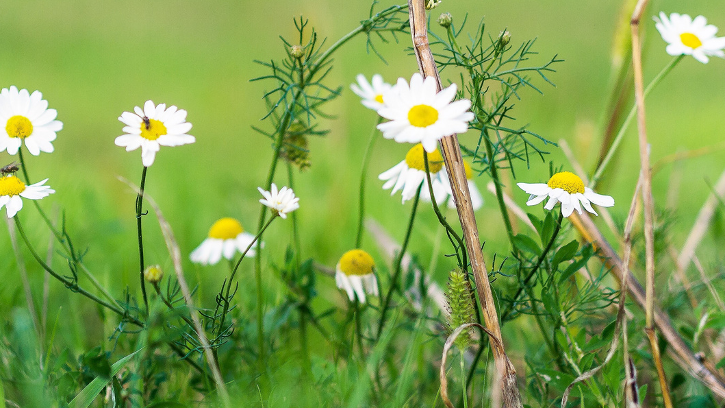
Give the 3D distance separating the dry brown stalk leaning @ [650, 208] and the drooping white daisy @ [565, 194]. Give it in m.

0.039 m

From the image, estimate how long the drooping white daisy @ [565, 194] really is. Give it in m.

0.035 m

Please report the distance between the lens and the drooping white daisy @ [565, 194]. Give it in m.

0.403 m

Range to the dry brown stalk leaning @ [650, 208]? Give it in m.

0.419 m

